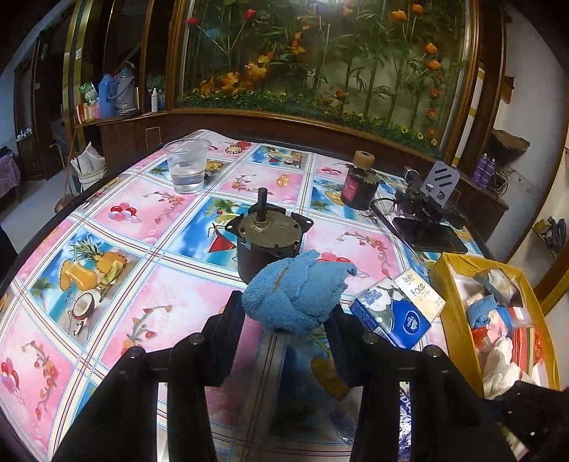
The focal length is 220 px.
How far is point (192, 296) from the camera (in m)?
0.189
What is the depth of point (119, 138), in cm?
106.6
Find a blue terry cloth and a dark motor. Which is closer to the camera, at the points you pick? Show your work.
Blue terry cloth: pixel (293, 294), depth ≈ 10.4 cm
Dark motor: pixel (269, 236), depth ≈ 18.1 cm
Comparison: 10.4 < 18.1
Closer: blue terry cloth
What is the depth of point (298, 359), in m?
0.159
